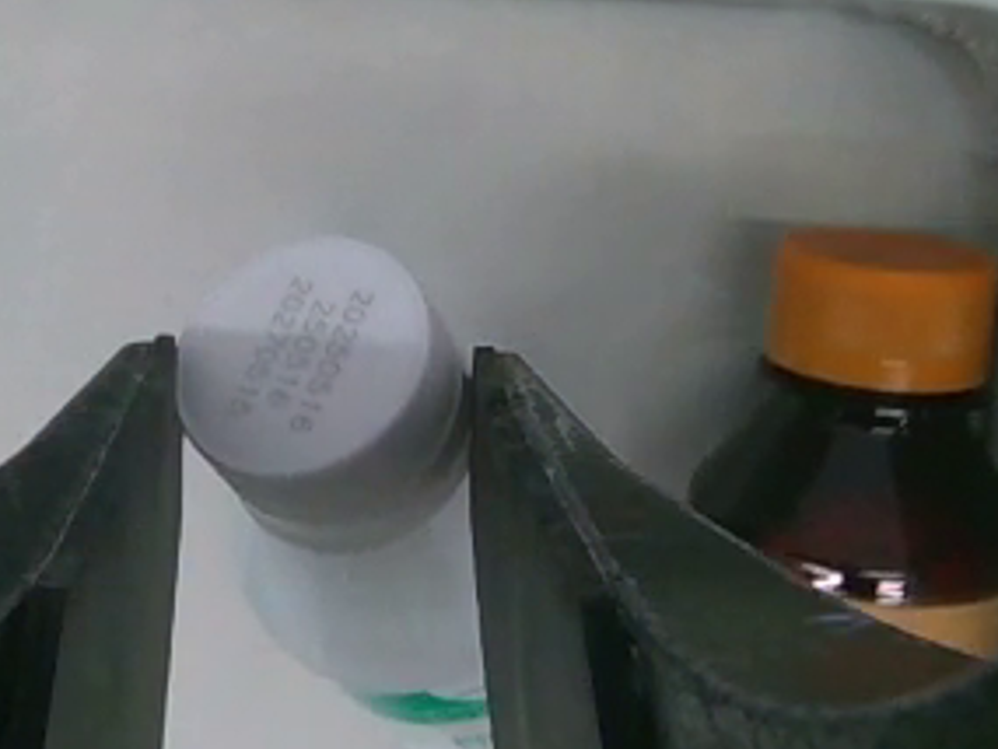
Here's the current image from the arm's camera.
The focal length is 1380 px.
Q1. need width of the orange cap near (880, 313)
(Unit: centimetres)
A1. about 2.7 centimetres

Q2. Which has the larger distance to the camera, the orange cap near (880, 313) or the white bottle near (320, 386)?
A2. the orange cap

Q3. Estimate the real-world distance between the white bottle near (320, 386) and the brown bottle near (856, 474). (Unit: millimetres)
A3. about 82 millimetres

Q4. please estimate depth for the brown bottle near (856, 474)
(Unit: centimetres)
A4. about 17.7 centimetres

